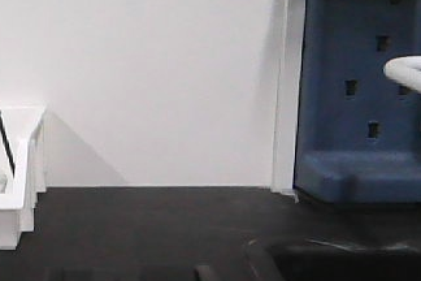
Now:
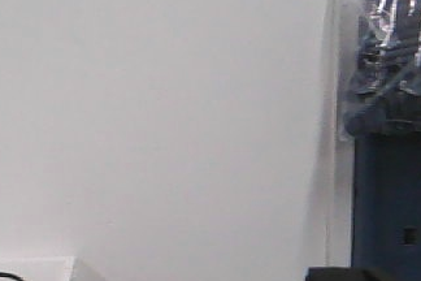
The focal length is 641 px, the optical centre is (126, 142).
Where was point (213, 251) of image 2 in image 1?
[174, 104]
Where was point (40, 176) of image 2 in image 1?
[15, 25]
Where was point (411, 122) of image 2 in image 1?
out of view
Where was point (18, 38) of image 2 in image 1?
out of view
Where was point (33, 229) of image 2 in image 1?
[6, 78]
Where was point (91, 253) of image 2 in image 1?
[61, 103]
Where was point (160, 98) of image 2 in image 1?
out of view
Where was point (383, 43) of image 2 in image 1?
out of view
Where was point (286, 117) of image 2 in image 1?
out of view
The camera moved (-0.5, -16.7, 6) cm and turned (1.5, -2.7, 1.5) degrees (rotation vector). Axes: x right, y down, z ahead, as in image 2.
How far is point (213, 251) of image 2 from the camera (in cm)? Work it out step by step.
Same point in image 1: (174, 104)
Lens distortion: small
Corrected for the turn = (174, 104) rotated by (-1.5, 2.7, -1.5) degrees = (204, 119)
Shift in y = 119 - 251 = -132 px
Pixels from centre = 119 - 142 = -23 px
Depth = (focal length * move down - pixels from centre * move ahead) / shift = (641 * (-16.7) - (-23) * 6) / (-132) = (-10704.7 - (-138)) / (-132) = -10566.7 / (-132) = 80.1 cm
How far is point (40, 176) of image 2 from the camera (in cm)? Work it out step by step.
Same point in image 1: (15, 25)
Lens distortion: small
Corrected for the turn = (15, 25) rotated by (-1.5, 2.7, -1.5) degrees = (44, 46)
Shift in y = 46 - 176 = -130 px
Pixels from centre = 46 - 142 = -96 px
Depth = (focal length * move down - pixels from centre * move ahead) / shift = (641 * (-16.7) - (-96) * 6) / (-130) = (-10704.7 - (-576)) / (-130) = -10128.7 / (-130) = 77.9 cm
